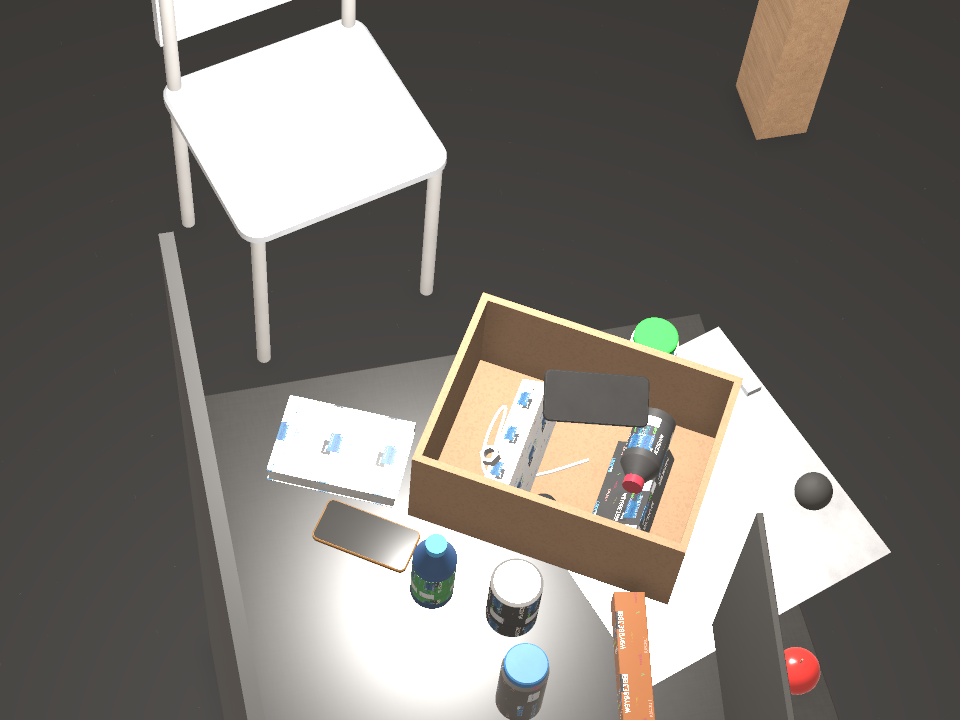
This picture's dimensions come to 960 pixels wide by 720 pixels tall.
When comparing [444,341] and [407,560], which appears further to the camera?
[444,341]

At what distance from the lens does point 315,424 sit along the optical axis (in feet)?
9.665

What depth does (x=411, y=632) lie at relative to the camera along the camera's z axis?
2.813 m

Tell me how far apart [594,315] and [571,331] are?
4.345ft

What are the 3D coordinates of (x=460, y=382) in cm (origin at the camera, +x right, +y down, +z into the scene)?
(-2.9, 3.3, 291.4)

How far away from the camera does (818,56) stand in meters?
4.277

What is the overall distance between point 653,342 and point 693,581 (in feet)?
1.164

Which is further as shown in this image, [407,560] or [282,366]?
[282,366]

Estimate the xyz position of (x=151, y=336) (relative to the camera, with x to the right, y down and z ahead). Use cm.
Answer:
(-68.3, -4.9, 412.2)

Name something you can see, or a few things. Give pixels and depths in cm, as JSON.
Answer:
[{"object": "phone", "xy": [366, 535], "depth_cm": 287.9}, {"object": "can", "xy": [514, 597], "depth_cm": 273.1}]

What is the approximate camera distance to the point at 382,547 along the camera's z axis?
2.871 m

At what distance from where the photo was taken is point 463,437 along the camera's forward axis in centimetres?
297.9

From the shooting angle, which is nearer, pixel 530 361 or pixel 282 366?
pixel 530 361

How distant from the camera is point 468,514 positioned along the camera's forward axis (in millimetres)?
2842

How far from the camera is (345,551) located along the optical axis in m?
2.867

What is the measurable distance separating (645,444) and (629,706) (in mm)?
378

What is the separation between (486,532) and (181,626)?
1.117 m

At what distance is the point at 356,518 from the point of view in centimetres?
289.2
